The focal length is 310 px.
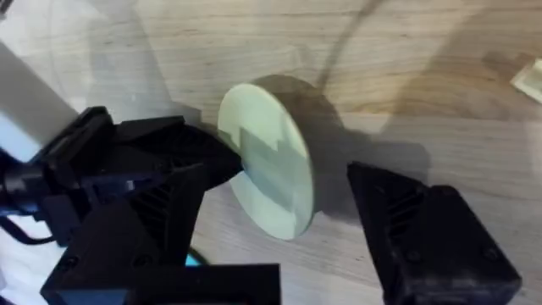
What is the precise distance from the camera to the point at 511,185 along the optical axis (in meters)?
0.18

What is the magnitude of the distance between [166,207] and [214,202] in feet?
0.49

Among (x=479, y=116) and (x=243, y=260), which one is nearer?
(x=479, y=116)

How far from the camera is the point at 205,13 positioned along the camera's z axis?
238 mm

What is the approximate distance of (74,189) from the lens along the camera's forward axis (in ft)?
0.64

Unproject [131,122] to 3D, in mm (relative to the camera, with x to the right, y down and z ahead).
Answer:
(-121, -22, 263)

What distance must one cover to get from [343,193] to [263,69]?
0.11m

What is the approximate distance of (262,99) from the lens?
0.20 metres

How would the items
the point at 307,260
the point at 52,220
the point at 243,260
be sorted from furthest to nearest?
the point at 243,260
the point at 307,260
the point at 52,220

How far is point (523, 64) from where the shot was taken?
0.16 metres

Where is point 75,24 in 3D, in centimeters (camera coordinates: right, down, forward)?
(-20.0, -12.4, 31.1)

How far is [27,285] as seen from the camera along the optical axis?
603mm

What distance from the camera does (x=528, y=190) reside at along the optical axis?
0.573 ft

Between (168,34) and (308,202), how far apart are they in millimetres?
182

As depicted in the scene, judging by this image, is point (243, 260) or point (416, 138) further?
point (243, 260)

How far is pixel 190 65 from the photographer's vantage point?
0.850 ft

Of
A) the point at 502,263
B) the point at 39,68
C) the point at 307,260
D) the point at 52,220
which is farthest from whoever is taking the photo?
the point at 39,68

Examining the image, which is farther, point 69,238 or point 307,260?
point 307,260

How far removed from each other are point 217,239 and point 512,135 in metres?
0.25

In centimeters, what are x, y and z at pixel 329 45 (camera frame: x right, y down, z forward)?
(3.6, -6.7, 20.2)

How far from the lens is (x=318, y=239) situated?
0.25 meters

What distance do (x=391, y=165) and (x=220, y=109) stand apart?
0.13 meters

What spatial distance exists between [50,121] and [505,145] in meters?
0.29
